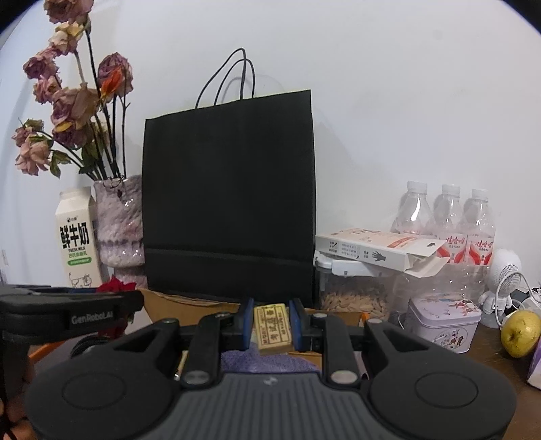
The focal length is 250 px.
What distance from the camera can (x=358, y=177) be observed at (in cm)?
36.6

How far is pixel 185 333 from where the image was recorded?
0.087 m

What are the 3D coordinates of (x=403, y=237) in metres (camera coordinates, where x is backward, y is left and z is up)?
(-0.291, -0.169, 0.008)

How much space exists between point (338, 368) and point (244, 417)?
3.0 cm

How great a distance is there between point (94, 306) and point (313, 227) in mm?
234

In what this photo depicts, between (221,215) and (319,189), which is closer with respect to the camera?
(221,215)

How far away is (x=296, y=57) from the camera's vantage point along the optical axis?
33.2 centimetres

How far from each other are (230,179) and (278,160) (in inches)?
2.52

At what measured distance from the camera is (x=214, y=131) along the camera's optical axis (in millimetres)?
288

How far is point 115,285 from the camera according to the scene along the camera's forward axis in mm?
188

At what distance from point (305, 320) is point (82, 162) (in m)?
0.463

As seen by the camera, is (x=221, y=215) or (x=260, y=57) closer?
(x=221, y=215)

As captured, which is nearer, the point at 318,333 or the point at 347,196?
the point at 318,333

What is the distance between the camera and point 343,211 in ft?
1.261

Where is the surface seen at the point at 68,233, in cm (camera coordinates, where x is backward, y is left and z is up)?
(-33.0, 35.2, 1.8)

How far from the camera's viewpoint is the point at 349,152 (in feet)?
1.177

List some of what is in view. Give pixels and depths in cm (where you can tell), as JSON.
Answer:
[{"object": "printed tin", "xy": [443, 323], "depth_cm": 25.2}, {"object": "small tan block", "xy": [273, 328]}, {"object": "yellow-green apple", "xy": [521, 333]}, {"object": "white carton", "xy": [375, 252], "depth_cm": 26.3}]

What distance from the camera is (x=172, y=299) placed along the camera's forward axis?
32.5cm
